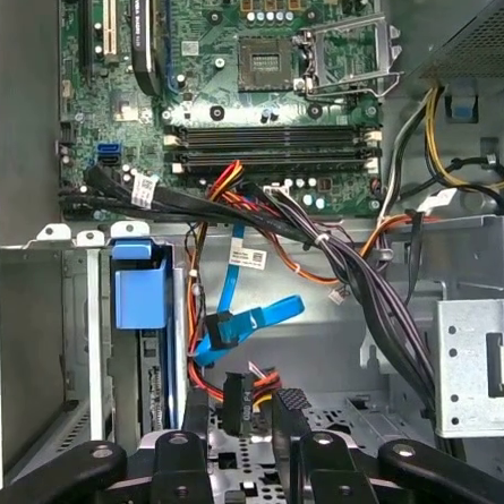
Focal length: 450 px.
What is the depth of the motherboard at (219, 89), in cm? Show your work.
Physical size ≈ 24.2 cm
Opposite edges: (61, 89), (383, 89)
Size in the image = 383 − 61 = 322 px
Distance = focal length × physical size / size in the image = 450 × 24.2 / 322 = 33.8 cm
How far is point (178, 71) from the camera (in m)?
0.347
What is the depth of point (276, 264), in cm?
36.0
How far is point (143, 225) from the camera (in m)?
0.201
